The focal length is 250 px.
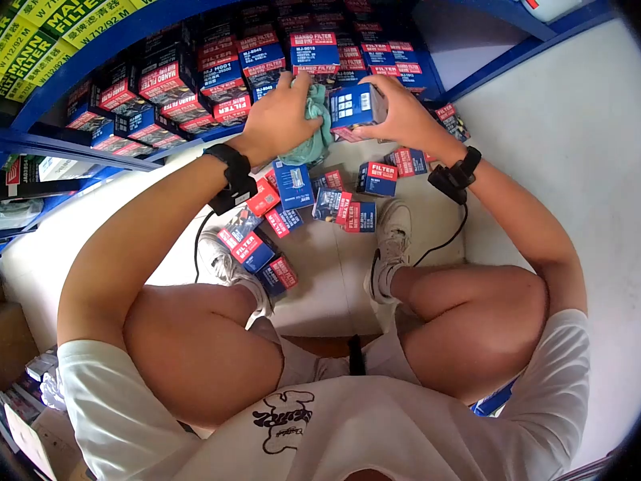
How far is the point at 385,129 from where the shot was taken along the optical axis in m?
0.319

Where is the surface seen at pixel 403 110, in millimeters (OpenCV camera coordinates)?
(115, -175, 289)

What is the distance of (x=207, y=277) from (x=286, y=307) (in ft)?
0.803

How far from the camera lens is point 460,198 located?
33.4 centimetres

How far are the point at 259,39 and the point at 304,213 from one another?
45.9 cm

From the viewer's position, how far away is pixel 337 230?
685mm

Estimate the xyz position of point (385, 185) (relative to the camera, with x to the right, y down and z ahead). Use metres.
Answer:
(0.160, -0.133, 0.579)

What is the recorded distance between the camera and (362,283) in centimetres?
71.5

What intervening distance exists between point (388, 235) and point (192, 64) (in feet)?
1.969

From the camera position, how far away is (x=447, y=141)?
0.926 ft

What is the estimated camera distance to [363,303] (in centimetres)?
73.3

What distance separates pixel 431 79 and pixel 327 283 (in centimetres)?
66.4

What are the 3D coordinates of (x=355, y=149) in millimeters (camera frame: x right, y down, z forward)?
(99, -249, 645)

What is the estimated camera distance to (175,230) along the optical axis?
215mm

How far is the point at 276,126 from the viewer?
28.2 cm

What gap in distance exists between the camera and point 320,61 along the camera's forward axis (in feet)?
1.059
